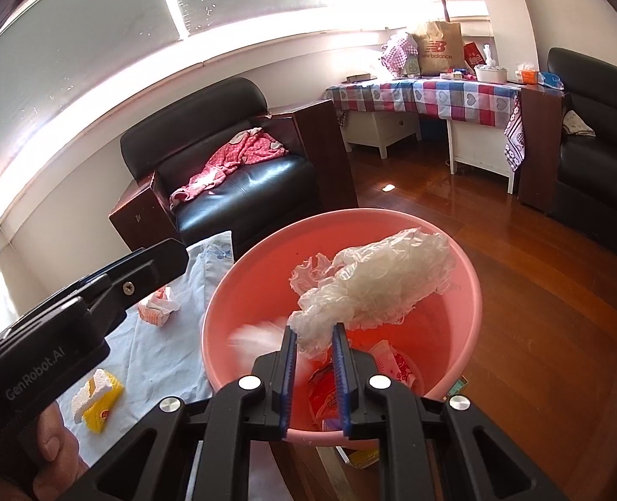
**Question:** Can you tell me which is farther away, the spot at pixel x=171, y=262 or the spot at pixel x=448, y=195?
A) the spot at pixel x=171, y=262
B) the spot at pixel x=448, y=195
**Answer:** B)

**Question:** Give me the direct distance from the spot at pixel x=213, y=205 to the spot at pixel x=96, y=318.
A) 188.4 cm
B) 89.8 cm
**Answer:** B)

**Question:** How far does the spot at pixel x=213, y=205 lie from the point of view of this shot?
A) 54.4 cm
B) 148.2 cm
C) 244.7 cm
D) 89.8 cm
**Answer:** D)

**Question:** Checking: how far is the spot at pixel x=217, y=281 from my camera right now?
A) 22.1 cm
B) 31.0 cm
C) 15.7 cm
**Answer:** B)

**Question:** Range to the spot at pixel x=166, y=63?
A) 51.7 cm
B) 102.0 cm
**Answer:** B)

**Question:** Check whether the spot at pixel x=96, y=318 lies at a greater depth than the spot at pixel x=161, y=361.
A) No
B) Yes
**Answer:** A)

